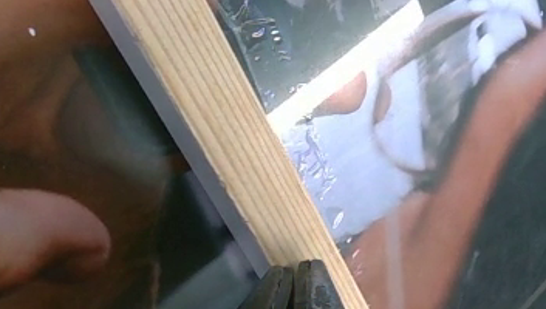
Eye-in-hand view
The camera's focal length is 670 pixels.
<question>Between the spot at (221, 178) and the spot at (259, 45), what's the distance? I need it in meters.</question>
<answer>Estimated: 0.033m.</answer>
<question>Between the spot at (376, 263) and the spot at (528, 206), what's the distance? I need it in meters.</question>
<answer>Estimated: 0.060m.</answer>
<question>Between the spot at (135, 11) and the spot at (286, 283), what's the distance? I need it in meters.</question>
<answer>Estimated: 0.062m.</answer>
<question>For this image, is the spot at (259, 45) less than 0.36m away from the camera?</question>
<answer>yes</answer>
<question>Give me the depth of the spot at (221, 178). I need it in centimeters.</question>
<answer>Somewhere near 15.3cm.</answer>
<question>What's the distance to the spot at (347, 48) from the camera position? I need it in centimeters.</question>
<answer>The spot at (347, 48) sits about 17.0cm away.</answer>
